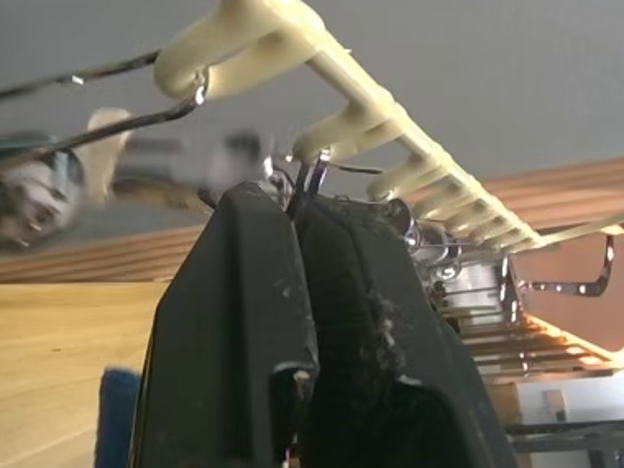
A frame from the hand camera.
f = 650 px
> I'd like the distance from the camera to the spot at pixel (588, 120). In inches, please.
About 19.3 in.
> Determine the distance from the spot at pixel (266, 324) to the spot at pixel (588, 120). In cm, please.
Just about 48.1 cm.
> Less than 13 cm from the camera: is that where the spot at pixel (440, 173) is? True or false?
False
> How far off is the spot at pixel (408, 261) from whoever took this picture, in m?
Estimated at 0.078 m.
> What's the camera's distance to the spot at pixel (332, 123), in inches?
Looks like 5.4 in.
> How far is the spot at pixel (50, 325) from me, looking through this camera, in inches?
It's roughly 15.5 in from the lens.
